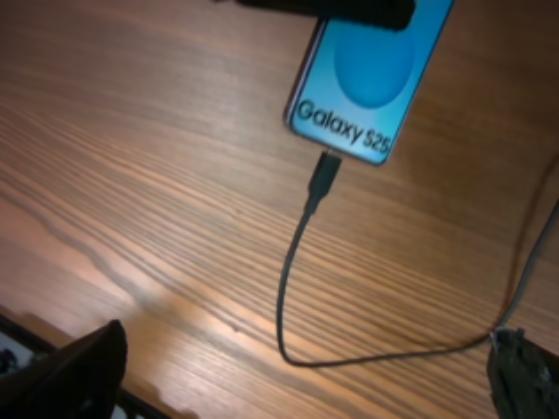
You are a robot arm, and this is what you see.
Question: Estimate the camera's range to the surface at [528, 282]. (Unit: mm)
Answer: 279 mm

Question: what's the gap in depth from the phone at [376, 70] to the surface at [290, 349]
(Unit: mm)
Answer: 163 mm

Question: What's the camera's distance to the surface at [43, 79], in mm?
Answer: 454 mm

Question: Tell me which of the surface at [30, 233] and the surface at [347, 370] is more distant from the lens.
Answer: the surface at [30, 233]

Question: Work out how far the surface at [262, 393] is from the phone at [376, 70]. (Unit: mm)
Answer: 297 mm

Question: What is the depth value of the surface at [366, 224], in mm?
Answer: 323 mm

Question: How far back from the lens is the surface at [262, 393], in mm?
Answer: 347 mm

